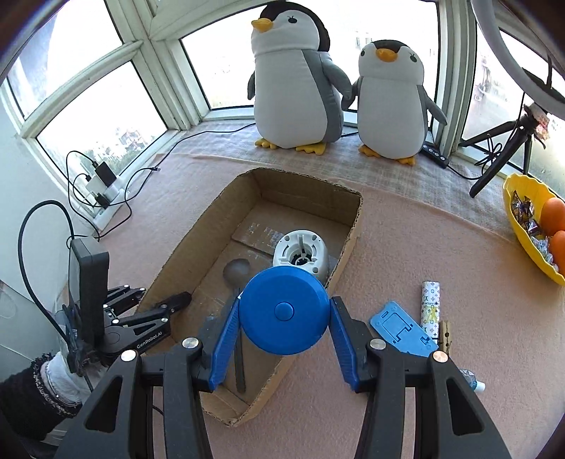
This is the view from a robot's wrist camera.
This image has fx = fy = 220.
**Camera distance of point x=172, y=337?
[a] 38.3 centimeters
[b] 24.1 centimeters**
b

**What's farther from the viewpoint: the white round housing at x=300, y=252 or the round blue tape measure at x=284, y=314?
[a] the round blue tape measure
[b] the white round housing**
b

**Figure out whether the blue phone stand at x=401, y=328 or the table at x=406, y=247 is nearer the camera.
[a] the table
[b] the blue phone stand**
b

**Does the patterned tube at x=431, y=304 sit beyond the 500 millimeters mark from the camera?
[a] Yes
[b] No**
b

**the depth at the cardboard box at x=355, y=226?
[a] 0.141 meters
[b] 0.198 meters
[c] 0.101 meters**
b

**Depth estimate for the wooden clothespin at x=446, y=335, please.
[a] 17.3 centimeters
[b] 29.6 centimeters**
a

